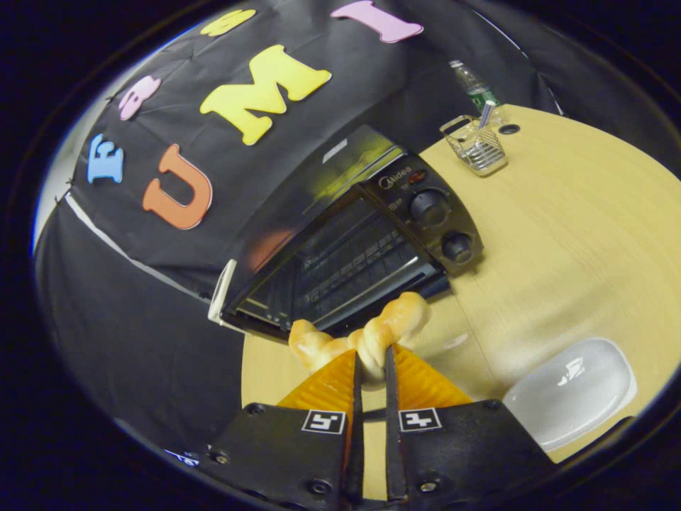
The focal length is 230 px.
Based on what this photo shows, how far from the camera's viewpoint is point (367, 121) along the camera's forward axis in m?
0.564

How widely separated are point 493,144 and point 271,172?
2.043 feet

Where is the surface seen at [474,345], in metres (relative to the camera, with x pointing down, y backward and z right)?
(0.120, -0.209, 0.153)

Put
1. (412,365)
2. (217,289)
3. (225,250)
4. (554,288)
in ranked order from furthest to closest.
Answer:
1. (225,250)
2. (217,289)
3. (554,288)
4. (412,365)

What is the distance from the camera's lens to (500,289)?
0.225 meters

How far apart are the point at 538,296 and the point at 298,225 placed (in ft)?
0.928

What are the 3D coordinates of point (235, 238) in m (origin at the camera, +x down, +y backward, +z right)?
(-0.075, -0.787, -0.395)

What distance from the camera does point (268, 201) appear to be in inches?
27.64

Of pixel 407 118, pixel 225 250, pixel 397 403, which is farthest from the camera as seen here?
pixel 225 250

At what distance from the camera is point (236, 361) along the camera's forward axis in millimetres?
819

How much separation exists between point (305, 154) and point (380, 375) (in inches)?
27.18

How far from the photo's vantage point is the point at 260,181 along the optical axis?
0.677 m

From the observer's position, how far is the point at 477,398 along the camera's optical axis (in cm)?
16.7

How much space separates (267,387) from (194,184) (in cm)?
74.2

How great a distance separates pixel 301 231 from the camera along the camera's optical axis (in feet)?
0.689

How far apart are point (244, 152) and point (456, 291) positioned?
724 millimetres

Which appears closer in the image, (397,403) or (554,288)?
(397,403)

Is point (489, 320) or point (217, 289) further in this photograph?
point (217, 289)

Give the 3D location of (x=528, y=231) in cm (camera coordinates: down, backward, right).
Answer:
(-3.9, -22.8, 25.2)

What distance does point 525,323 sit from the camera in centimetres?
17.8

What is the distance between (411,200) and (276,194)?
0.590 m

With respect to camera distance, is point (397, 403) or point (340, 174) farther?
point (340, 174)

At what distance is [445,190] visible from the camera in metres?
0.194
